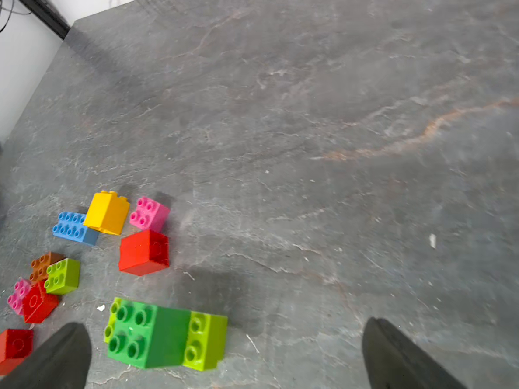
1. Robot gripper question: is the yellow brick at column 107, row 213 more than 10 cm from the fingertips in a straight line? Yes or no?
yes
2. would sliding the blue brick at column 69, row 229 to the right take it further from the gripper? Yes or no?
no
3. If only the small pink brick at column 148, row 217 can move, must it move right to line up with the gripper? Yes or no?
yes
